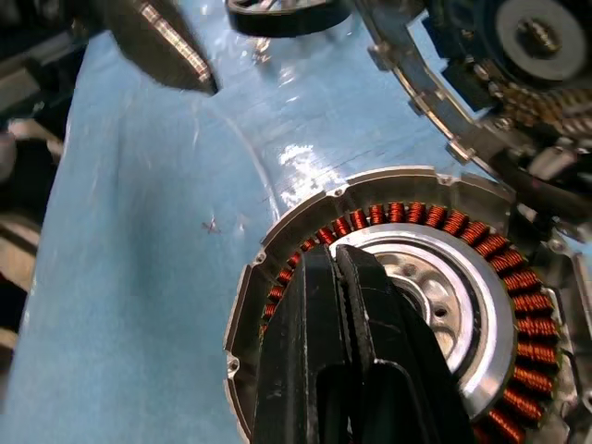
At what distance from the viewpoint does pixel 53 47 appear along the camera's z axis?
0.384ft

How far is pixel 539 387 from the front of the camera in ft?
0.255

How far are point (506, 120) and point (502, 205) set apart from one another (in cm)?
2.4

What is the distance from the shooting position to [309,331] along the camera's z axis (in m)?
0.062

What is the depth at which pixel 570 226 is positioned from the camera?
3.23 inches

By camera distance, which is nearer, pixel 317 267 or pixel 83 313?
pixel 317 267

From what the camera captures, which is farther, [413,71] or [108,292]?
[108,292]

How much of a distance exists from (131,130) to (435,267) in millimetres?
249

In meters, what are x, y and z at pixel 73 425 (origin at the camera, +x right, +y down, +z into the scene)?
(-0.090, 0.083, 0.150)

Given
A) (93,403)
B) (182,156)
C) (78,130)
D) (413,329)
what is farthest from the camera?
(78,130)

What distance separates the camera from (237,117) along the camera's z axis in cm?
22.4

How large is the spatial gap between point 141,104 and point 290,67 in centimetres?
13.3

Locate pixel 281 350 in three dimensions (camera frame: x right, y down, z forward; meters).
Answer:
(-0.002, 0.022, 0.064)

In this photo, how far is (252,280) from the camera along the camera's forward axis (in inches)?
4.76

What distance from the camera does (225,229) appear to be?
6.95 inches

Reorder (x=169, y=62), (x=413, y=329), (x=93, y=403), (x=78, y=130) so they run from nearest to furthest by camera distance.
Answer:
1. (x=413, y=329)
2. (x=169, y=62)
3. (x=93, y=403)
4. (x=78, y=130)

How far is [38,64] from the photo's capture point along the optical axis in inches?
4.61

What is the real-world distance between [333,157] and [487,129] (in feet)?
0.291

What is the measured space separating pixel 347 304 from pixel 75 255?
7.85 inches

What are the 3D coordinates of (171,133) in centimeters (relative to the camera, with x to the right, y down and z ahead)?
(-8.0, -6.1, 24.6)

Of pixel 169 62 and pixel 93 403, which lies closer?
pixel 169 62

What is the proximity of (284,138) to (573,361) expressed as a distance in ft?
0.506

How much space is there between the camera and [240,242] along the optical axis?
0.552 ft
